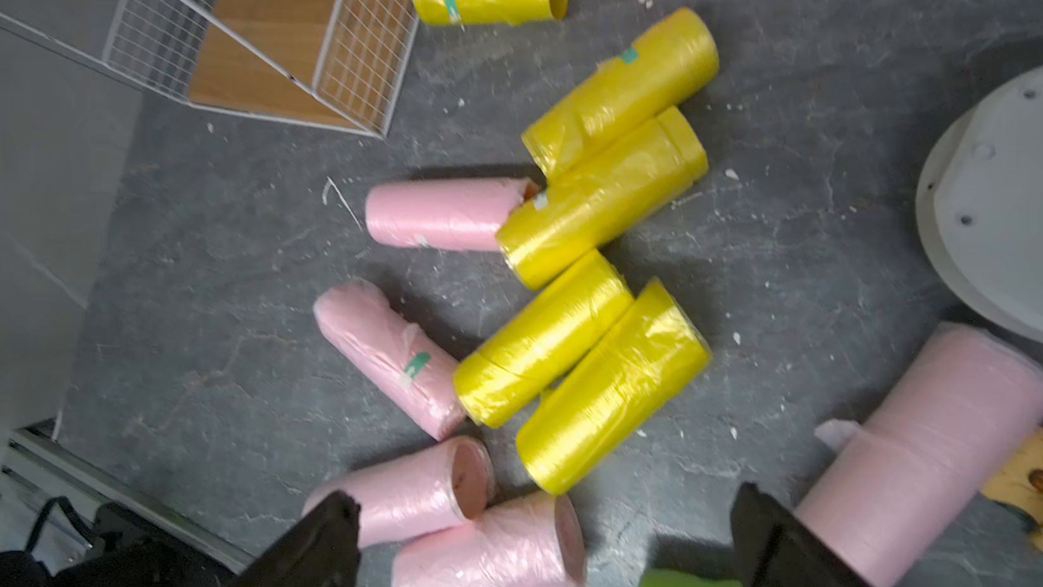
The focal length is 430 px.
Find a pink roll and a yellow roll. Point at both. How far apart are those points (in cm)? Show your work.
Pink roll: at (976, 395), depth ≈ 20.4 cm
Yellow roll: at (650, 353), depth ≈ 25.0 cm
Offset across the image ≈ 14.7 cm
Depth offset = 25.0 - 20.4 = 4.6 cm
Distance = √(offset across the image² + depth offset²) = √(14.7² + 4.6²) = 15.4 cm
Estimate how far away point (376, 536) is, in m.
0.299
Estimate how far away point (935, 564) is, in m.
0.236
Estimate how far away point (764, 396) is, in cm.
27.3
